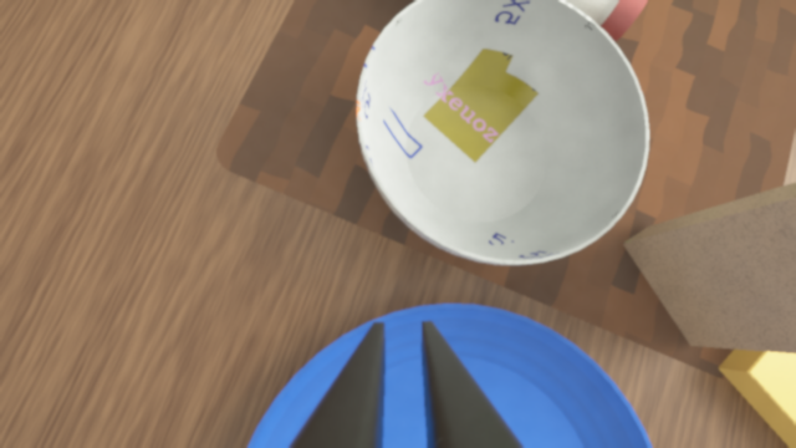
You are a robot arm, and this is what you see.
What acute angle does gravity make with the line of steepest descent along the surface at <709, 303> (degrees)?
0
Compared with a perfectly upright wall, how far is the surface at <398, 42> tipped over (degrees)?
16
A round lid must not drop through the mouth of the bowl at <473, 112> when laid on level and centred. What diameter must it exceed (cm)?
13.8
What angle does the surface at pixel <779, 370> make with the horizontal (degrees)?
0
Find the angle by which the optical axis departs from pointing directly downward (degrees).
13
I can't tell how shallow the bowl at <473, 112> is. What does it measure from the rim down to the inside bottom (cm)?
5.1
